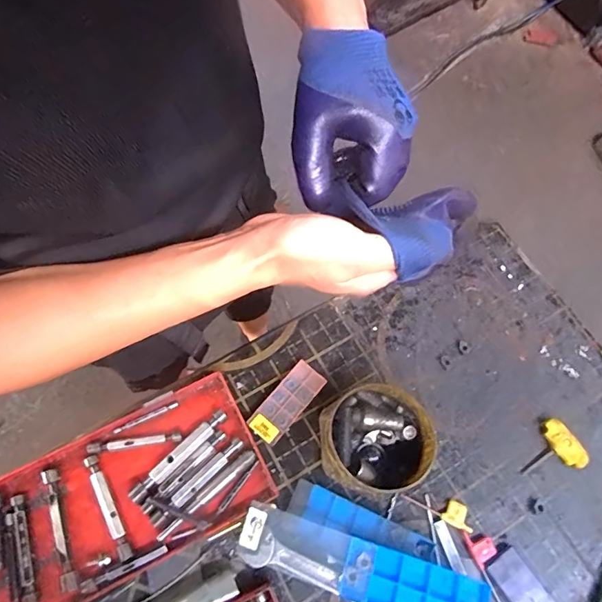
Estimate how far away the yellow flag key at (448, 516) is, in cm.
47.6
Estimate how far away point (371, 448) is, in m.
0.444
